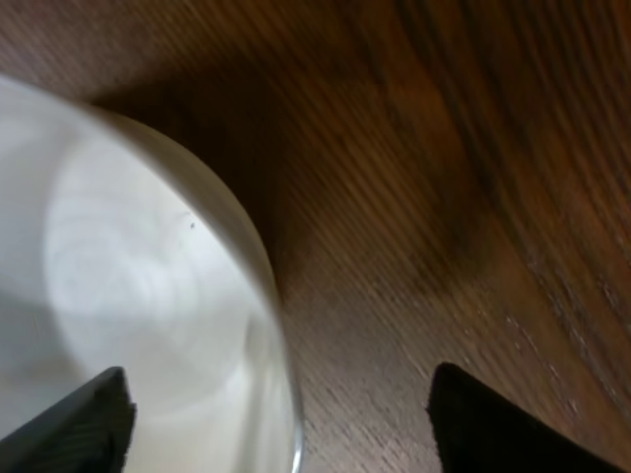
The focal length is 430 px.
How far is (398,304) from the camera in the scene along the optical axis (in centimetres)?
11.5

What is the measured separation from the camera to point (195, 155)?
0.105 metres

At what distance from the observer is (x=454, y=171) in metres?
0.103

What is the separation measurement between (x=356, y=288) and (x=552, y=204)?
5.1cm

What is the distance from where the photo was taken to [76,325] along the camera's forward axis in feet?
0.396

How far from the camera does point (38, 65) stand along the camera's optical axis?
0.100 metres

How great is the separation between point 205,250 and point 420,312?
59mm

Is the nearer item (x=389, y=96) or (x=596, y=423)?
(x=389, y=96)

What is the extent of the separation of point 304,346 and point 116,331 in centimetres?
5.5

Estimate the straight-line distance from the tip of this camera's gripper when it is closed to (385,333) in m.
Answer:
0.036

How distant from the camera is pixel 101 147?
0.102m

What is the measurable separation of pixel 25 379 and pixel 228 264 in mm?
76

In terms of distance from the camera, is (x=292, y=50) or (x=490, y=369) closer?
(x=292, y=50)

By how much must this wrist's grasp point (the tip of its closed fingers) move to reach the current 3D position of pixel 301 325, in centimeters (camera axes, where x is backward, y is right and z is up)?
(-2.4, 0.4, 0.9)

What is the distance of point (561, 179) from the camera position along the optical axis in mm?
102

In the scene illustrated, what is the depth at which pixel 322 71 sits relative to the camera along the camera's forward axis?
0.097m

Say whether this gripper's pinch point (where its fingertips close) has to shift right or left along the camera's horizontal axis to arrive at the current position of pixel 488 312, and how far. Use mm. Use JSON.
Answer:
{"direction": "right", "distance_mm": 52}

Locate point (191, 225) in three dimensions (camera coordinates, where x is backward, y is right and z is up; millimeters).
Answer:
(-108, -32, 3)

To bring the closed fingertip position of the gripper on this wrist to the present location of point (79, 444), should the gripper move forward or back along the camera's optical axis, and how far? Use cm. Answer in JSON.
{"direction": "back", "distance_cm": 2.4}

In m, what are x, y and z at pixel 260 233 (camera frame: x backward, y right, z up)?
(-0.110, -0.014, 0.001)

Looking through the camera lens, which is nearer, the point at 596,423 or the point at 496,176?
the point at 496,176

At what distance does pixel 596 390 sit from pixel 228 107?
122 millimetres

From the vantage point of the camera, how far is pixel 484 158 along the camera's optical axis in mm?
101

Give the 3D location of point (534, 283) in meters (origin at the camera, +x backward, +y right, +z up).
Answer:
(-0.110, 0.055, -0.012)

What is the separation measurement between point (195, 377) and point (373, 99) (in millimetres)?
91
